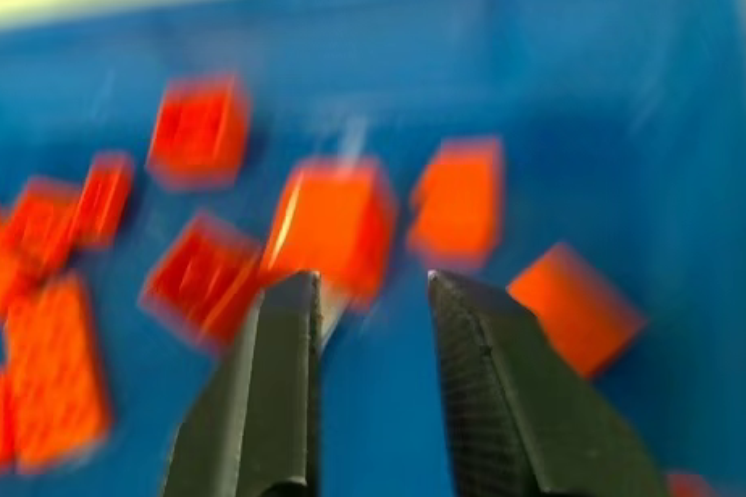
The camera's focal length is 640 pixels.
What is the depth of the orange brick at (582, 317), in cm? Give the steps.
Real size ≈ 2.9 cm
Edge pixels: (531, 266), (619, 354)
Size in pixels = √((619 - 531)² + (354 - 266)²) = 124 px
Distance from the camera = focal length × real size / size in pixels = 640 × 2.9 / 124 = 15.0 cm
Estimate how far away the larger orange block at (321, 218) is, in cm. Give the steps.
Real size ≈ 3.5 cm
Edge pixels: (277, 205), (390, 240)
Size in pixels = √((390 - 277)² + (240 - 205)²) = 118 px
Distance from the camera = focal length × real size / size in pixels = 640 × 3.5 / 118 = 19.0 cm
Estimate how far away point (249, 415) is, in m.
0.065
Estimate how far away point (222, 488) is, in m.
0.060
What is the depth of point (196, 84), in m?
0.236
